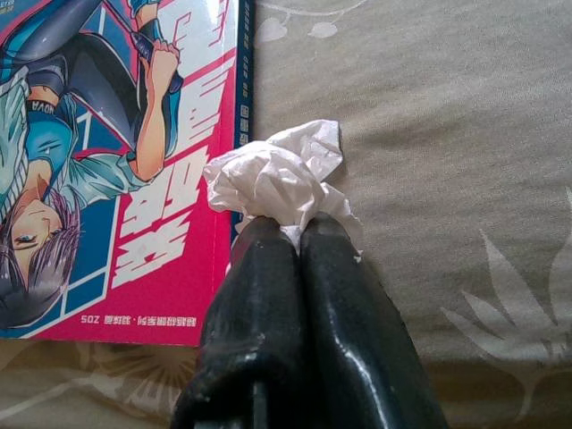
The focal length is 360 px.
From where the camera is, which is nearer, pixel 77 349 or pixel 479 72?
pixel 479 72

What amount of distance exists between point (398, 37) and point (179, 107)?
8.8 centimetres

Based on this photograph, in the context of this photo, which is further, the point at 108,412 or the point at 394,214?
the point at 108,412

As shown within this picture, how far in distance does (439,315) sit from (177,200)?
0.099 meters

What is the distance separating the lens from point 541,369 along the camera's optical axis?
0.113 m

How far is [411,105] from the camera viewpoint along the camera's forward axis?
12.5 centimetres

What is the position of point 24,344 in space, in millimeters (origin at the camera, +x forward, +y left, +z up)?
(149, 109, -55)

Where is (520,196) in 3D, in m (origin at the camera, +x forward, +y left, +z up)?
(0.111, -0.073, 0.005)

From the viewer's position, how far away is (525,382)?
11.5 cm

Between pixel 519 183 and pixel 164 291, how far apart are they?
123 mm

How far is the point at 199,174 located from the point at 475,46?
0.108 meters

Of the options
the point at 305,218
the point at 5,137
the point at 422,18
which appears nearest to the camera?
the point at 305,218

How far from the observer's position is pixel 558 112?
11.2cm

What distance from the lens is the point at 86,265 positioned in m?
0.138

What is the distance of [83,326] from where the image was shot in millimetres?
132

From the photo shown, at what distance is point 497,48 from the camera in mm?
121

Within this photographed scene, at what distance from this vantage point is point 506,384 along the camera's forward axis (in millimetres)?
117
